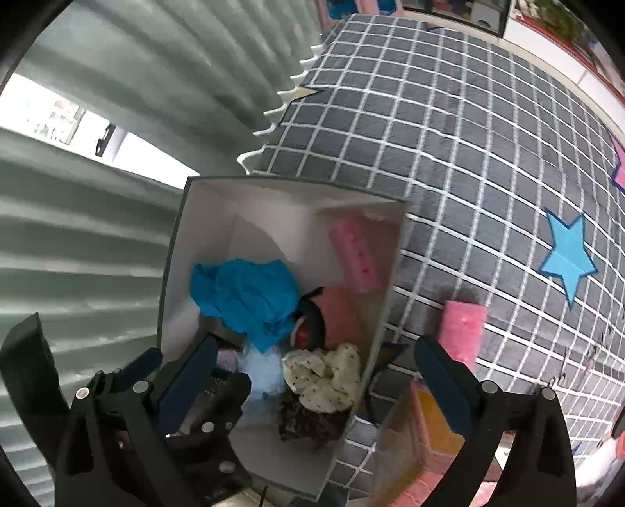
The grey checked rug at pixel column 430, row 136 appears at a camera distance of 22.9 centimetres.
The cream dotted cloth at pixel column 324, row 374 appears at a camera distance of 20.6 centimetres.
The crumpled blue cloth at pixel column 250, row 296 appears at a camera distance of 19.7 centimetres.
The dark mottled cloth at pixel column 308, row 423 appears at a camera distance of 20.0 centimetres.
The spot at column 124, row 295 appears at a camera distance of 60.5 centimetres.
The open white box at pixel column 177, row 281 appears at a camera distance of 21.4 centimetres.
